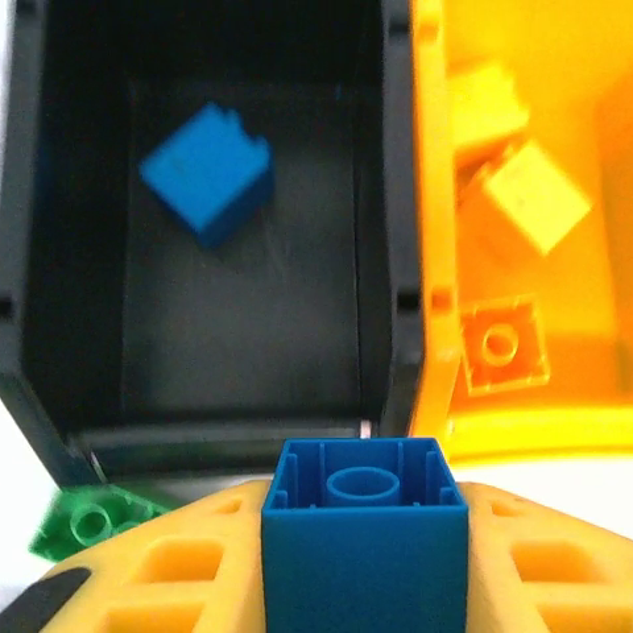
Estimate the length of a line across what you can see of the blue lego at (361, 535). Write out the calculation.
Real size ≈ 2.8 cm
Opposite edges: (263, 535), (468, 535)
Size in the image = 468 - 263 = 205 px
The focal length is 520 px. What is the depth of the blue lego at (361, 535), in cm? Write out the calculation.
Distance = focal length · real size / size in the image = 520 · 2.8 / 205 = 7.1 cm
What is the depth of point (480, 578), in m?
0.061
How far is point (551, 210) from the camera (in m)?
0.209
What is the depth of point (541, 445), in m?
0.193
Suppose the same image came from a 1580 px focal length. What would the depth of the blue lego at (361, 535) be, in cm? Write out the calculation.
Distance = focal length · real size / size in the image = 1580 · 2.8 / 205 = 21.6 cm
